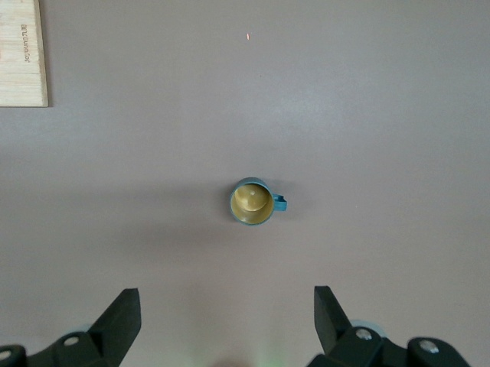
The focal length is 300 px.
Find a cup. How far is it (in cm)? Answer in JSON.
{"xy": [254, 202], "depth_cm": 63.2}
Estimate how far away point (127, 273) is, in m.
0.667
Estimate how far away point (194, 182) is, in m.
0.632
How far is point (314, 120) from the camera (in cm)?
60.6
